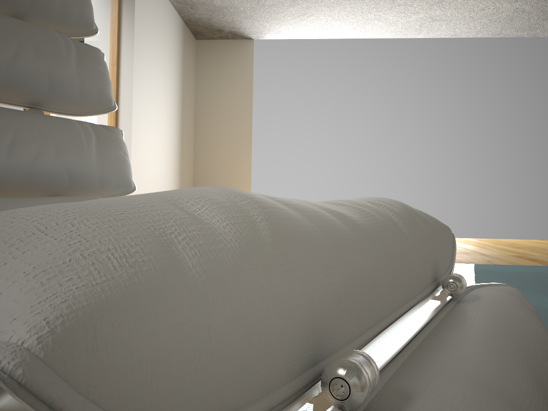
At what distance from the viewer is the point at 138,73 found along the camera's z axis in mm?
4043

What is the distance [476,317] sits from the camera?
380mm

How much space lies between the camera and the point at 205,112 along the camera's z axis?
6021 millimetres

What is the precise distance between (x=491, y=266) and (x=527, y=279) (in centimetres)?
53

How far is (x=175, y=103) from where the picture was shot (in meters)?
5.18

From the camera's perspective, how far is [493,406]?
23cm

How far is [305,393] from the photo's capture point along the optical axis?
0.20 meters

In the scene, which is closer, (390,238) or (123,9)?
(390,238)

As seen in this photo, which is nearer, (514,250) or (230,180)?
(514,250)

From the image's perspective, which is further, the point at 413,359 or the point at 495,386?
the point at 413,359

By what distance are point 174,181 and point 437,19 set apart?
11.2 feet

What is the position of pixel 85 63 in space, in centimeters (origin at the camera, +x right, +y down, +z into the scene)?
(-32, -21, 79)

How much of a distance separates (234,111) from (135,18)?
2186 millimetres

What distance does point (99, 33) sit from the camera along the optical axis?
363 cm

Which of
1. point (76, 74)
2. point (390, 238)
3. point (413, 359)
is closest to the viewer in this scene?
point (413, 359)

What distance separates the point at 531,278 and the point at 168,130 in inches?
142

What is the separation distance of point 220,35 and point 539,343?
234 inches

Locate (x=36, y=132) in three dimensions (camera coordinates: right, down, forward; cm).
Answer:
(-33, -8, 66)

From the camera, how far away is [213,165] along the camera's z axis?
236 inches

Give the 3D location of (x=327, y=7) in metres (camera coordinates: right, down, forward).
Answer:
(0.56, -1.93, 4.98)

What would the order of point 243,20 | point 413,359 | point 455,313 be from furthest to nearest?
1. point 243,20
2. point 455,313
3. point 413,359

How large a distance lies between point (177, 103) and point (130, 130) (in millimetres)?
1430

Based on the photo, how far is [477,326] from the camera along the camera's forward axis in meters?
0.35
